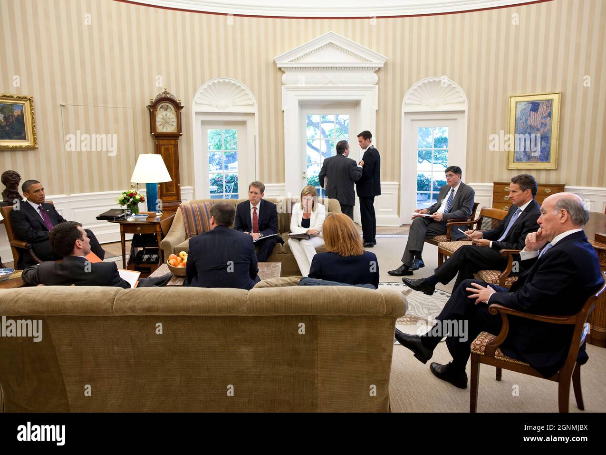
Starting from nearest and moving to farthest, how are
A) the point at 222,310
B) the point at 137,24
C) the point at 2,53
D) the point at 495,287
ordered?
the point at 222,310 < the point at 495,287 < the point at 2,53 < the point at 137,24

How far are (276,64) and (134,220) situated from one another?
13.5 ft

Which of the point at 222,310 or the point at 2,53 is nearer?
the point at 222,310

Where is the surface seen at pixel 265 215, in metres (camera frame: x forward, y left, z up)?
(5.34, 0.44, 0.14)

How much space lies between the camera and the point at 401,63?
8.10 m

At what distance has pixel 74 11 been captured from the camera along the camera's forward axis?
6710mm

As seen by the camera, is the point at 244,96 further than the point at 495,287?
Yes

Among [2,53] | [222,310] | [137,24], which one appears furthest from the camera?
[137,24]

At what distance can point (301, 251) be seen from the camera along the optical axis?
5098 millimetres

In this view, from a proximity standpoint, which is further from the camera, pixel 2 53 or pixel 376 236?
pixel 376 236

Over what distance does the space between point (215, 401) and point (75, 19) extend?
262 inches

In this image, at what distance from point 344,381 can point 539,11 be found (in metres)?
7.56

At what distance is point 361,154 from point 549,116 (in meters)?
3.11

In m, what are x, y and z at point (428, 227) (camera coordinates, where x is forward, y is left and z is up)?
(5.46, -1.49, 0.00)

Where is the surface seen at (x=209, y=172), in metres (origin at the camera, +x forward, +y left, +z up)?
(8.34, 1.71, 1.00)

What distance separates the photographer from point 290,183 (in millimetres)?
8367

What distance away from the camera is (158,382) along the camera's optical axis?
2.20 metres

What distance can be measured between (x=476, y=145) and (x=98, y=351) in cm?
744

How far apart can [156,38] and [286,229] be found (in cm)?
413

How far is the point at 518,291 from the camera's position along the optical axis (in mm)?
2447

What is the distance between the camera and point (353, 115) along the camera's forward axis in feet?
27.8

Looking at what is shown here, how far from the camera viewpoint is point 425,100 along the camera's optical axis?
8238 millimetres

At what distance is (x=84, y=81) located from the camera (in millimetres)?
6921
